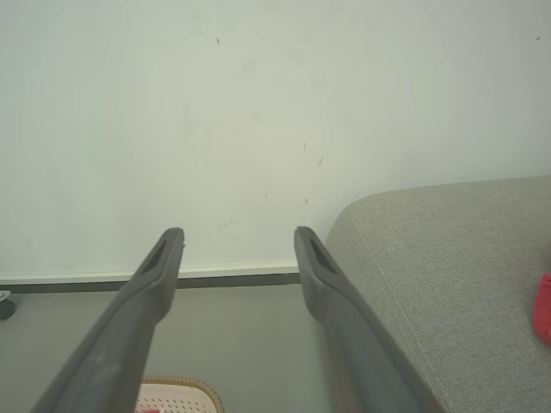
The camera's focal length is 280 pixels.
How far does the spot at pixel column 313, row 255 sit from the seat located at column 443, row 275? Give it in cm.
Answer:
Somewhere around 27.1 centimetres.
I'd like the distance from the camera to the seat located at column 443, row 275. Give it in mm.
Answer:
About 302 millimetres.
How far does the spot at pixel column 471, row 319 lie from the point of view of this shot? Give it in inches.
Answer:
Maybe 10.0 inches.
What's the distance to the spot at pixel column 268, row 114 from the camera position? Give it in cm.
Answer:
The spot at pixel column 268, row 114 sits about 55.6 centimetres away.
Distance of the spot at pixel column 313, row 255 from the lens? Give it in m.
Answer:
Looks like 0.094 metres.
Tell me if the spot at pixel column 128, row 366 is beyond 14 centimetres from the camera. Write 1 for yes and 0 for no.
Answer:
0
